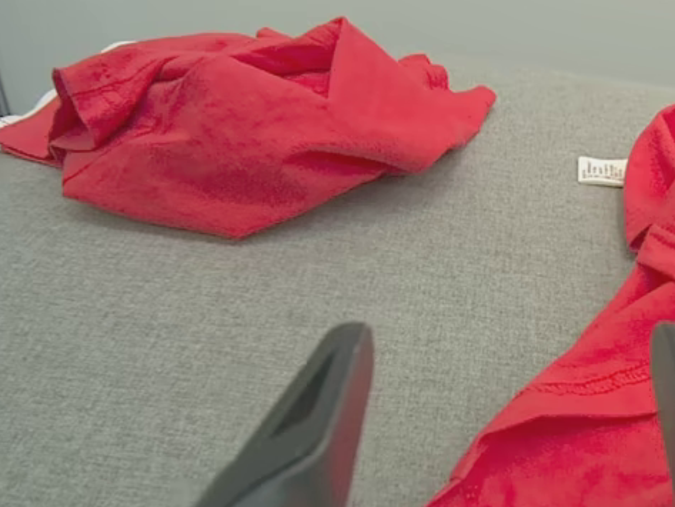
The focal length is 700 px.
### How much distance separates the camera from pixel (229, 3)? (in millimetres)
Close to 855 mm.

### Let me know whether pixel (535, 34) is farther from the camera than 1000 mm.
No.

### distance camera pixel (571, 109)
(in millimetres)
That's 415 mm.

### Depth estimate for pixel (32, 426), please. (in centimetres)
23.3 cm or so.

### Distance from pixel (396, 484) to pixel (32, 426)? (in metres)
It comes to 0.113 m.

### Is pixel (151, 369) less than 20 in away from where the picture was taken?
Yes.

